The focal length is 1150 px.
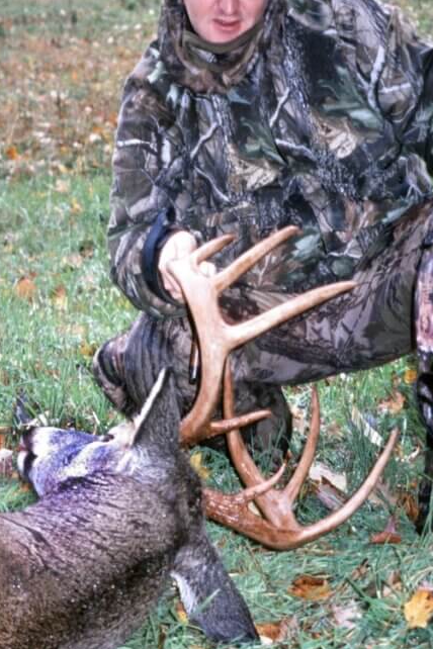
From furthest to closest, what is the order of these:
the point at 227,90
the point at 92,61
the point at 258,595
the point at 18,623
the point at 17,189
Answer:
the point at 92,61 → the point at 17,189 → the point at 227,90 → the point at 258,595 → the point at 18,623

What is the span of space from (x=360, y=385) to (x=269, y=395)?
0.48 meters

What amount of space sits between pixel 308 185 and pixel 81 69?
6399mm

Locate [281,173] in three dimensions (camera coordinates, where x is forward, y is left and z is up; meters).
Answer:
(3.78, -0.22, 0.50)

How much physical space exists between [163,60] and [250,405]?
116cm

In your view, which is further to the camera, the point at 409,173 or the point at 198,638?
the point at 409,173

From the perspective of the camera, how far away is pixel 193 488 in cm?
293

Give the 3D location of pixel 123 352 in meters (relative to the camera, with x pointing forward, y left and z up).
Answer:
(3.91, 0.31, -0.09)

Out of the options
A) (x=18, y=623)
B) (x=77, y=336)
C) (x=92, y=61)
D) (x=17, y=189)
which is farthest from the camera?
(x=92, y=61)

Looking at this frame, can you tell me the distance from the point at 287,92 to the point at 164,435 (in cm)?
133

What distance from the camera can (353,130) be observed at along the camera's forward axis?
12.1ft

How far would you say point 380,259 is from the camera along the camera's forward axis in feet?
12.2

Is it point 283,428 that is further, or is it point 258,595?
point 283,428

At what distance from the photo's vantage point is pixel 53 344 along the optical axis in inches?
179

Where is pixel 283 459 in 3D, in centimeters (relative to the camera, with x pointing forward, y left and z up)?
(376, -22, -44)

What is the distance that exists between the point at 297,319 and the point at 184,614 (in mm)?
1159

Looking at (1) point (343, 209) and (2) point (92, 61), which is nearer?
(1) point (343, 209)

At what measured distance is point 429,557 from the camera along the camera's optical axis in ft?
10.3

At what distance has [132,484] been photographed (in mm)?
2894

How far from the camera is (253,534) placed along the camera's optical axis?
2916 millimetres

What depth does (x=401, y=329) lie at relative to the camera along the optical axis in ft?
12.0

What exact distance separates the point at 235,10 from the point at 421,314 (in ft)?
3.68

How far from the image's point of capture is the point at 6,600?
98.6 inches
